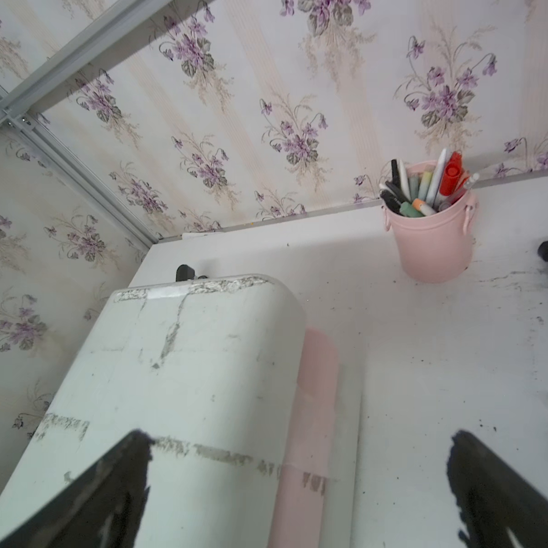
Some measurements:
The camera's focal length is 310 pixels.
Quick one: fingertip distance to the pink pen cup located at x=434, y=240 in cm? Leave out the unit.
32.3
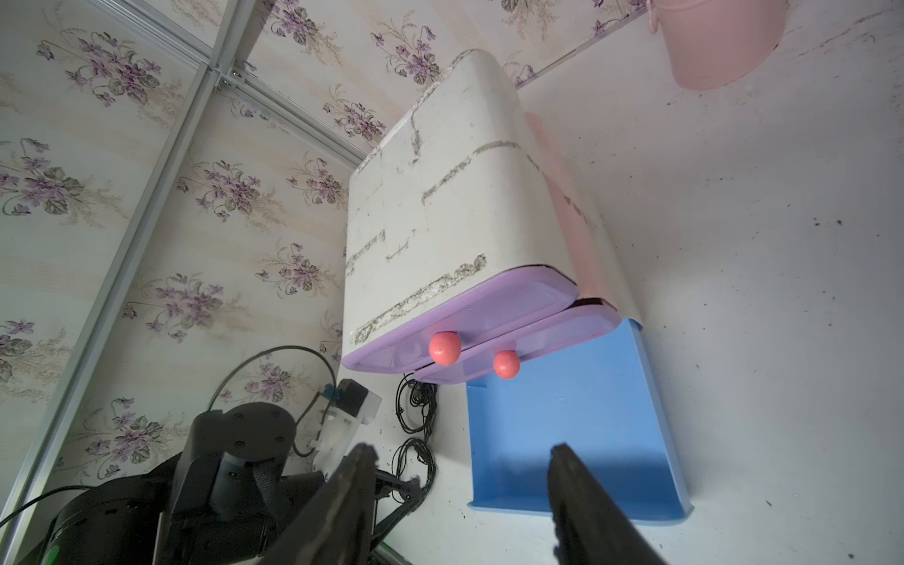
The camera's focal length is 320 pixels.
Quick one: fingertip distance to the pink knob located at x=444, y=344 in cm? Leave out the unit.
12.8
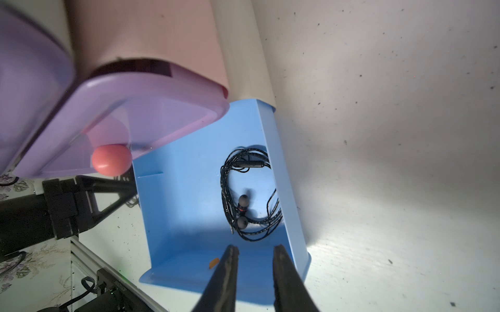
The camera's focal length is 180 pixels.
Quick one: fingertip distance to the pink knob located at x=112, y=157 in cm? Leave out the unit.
11.5
